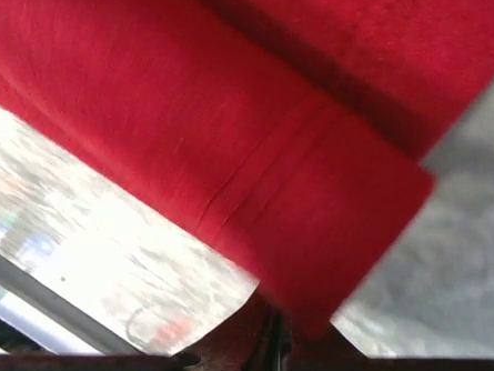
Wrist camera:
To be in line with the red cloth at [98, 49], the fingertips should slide 3.8 cm left.
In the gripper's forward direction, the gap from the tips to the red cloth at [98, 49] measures 0.5 cm.
